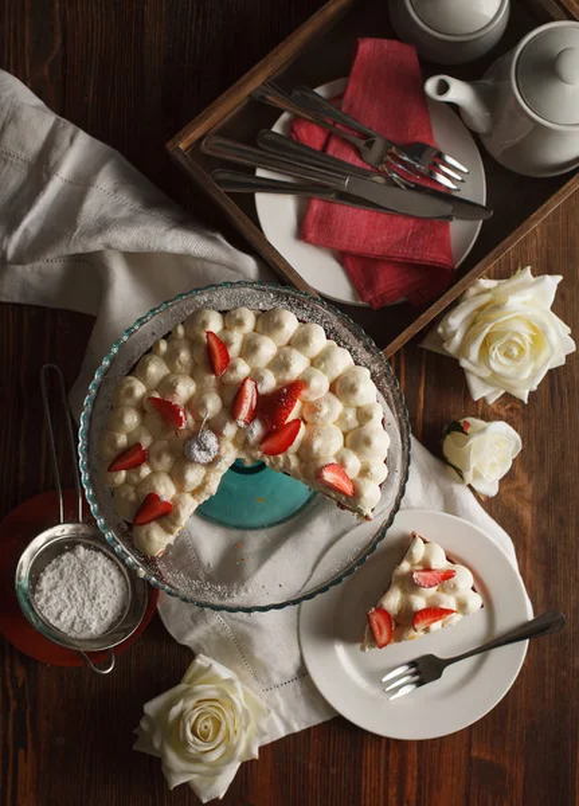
- estimated width of the white plate at column 367, row 669: 23 cm
- estimated width of the glass cake stand at column 249, row 500: 32 cm
- estimated width of the red napkin at column 370, row 233: 13 cm
- the whipped cream cake at column 241, row 418 long side: 25 cm
